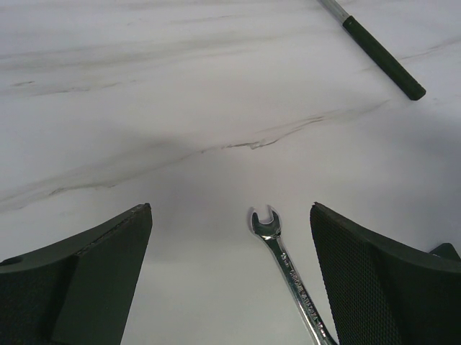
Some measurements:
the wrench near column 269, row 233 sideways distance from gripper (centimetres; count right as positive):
4.0
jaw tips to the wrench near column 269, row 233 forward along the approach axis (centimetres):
3.6
